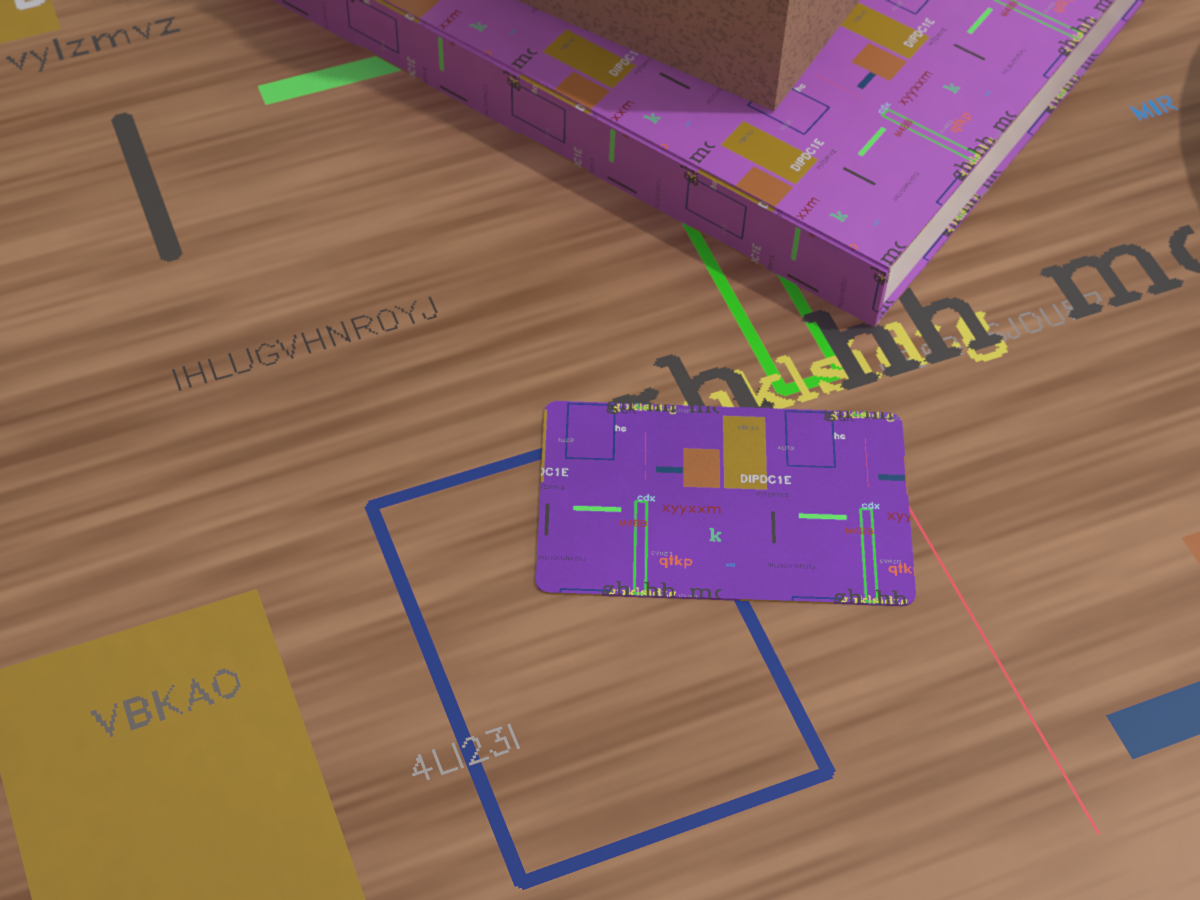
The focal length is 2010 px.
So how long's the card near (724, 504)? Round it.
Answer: It measures roughly 9 cm.
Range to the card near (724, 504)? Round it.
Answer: It's 47 cm away.
